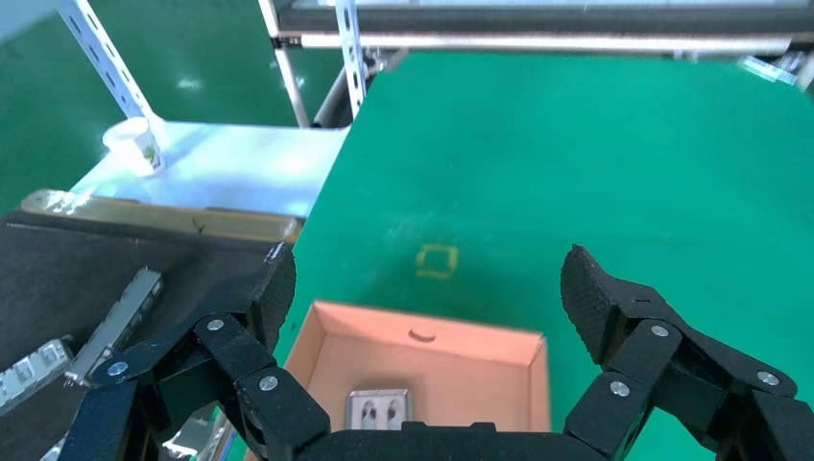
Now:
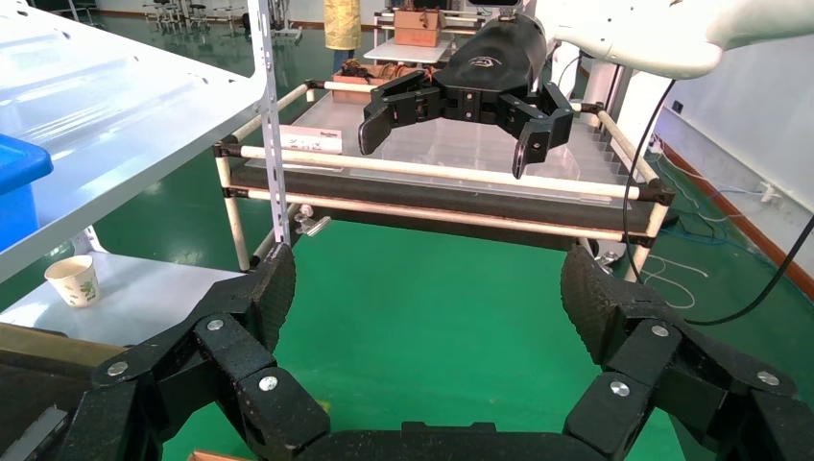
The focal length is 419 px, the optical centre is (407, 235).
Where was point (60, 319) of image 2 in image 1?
[132, 188]
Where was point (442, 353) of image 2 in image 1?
[585, 187]
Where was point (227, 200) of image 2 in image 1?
[279, 52]
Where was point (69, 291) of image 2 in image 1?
[133, 159]
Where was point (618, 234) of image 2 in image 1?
[784, 42]
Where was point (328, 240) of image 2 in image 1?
[412, 72]
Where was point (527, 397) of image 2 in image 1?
[710, 231]
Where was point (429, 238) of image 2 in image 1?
[537, 61]
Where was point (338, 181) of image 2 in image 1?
[406, 13]
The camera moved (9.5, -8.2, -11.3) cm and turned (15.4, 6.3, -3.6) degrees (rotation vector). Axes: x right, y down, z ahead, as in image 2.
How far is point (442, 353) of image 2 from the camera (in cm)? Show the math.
Same point in image 1: (585, 187)
Lens distortion: small
With the camera's turn undone = (585, 187) rotated by (-15.4, -6.3, 3.6) degrees = (533, 310)
Shift in x = 533 - 442 = 91 px
Pixels from centre = 533 - 407 = 126 px
Depth = (focal length * move right - pixels from centre * move ahead) / shift = (419 * 9.5 - 126 * (-11.3)) / 91 = (3980.5 - (-1423.8)) / 91 = 5404.3 / 91 = 59.4 cm
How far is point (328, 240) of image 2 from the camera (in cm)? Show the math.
Same point in image 1: (412, 72)
Lens distortion: small
With the camera's turn undone = (412, 72) rotated by (-15.4, -6.3, 3.6) degrees = (373, 191)
Shift in y = 191 - 240 = -49 px
Pixels from centre = 191 - 235 = -44 px
Depth = (focal length * move down - pixels from centre * move ahead) / shift = (419 * (-8.2) - (-44) * (-11.3)) / (-49) = (-3435.8 - 497.2) / (-49) = -3933 / (-49) = 80.3 cm
